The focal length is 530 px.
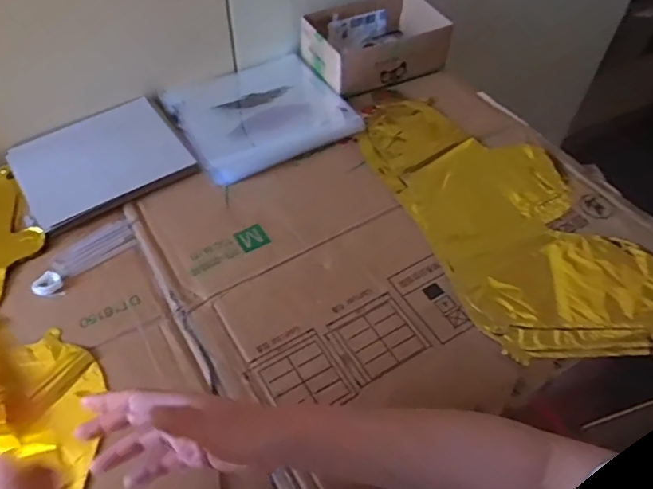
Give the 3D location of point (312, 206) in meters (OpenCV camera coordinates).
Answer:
(-0.018, -0.046, 0.643)

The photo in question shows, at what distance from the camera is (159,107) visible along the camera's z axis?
0.736m

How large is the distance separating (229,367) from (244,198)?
0.732 ft

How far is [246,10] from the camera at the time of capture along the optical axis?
0.769m

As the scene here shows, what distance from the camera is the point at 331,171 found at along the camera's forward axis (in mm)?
678

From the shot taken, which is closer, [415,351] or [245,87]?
[415,351]

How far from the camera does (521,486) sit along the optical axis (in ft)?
1.286

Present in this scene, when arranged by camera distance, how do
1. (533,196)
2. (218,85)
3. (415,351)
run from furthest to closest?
(218,85) → (533,196) → (415,351)

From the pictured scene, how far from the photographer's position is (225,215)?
0.635 m

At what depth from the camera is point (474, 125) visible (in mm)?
786

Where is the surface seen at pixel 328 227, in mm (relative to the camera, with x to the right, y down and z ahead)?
(1, -20, 619)

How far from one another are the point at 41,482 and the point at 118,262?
1.168 ft

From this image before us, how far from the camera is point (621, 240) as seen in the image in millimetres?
648

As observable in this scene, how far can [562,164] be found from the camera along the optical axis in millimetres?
724

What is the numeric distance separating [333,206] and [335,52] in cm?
24.4

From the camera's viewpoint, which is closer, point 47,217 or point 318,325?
point 318,325

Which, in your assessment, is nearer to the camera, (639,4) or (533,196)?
(533,196)

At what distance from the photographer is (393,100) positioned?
78.3cm

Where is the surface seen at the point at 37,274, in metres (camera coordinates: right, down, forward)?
(-0.318, 0.033, 0.565)

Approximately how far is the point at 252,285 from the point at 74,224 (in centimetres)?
23.3

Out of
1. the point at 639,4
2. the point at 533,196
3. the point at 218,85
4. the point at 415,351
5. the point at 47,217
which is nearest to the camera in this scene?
the point at 415,351

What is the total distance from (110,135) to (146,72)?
0.375ft

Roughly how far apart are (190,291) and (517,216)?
399 millimetres
